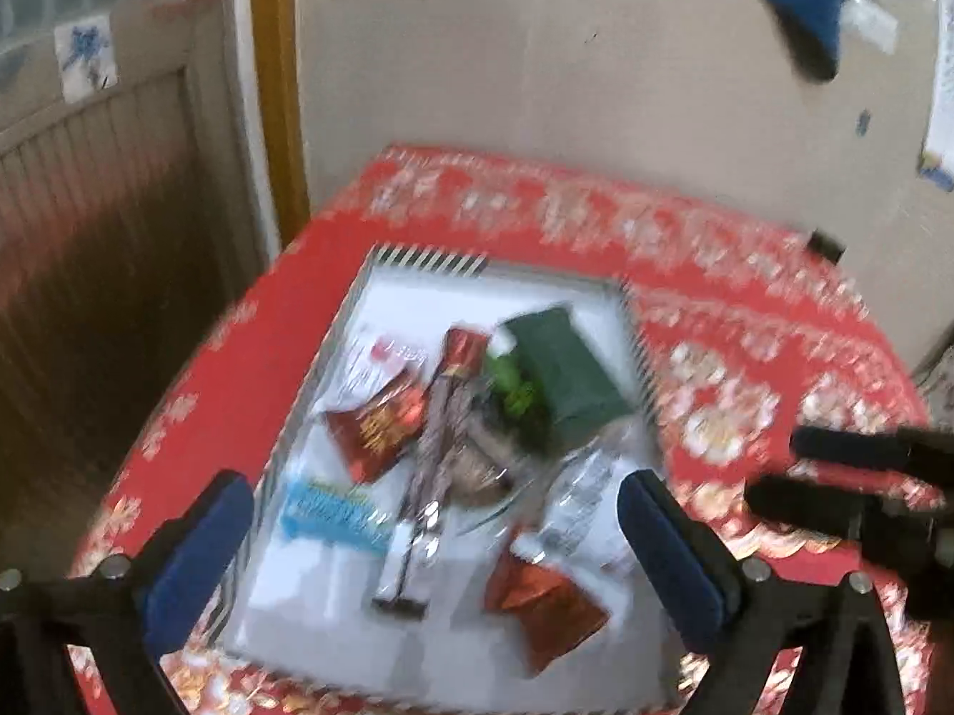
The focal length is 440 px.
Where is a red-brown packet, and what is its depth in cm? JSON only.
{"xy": [374, 433], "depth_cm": 24.9}
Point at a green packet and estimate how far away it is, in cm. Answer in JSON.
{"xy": [577, 391], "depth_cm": 23.3}
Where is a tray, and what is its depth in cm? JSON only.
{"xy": [295, 610], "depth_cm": 19.2}
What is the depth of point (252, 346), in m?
0.329
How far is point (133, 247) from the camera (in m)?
0.429
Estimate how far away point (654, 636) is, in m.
0.182
